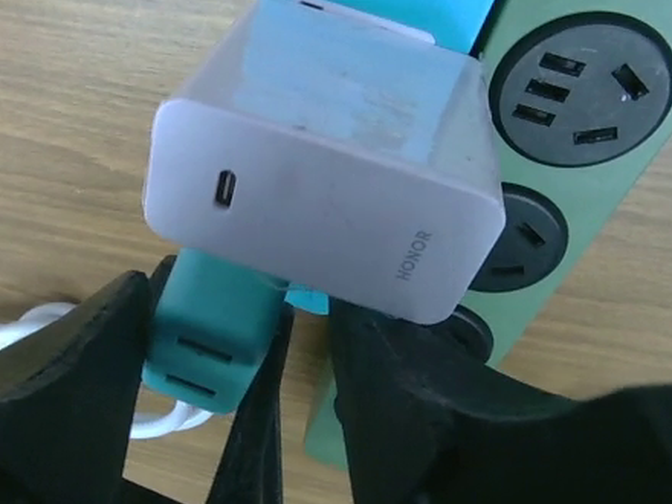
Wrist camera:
If a line-scan sensor read this frame column by column starting from the right edge, which would it capture first, the power strip or the white adapter?
A) the white adapter B) the power strip
B) the power strip

If the power strip is going to bump into the white adapter by moving sideways, it has to move which way in the picture, right or left?
A) right B) left
B) left

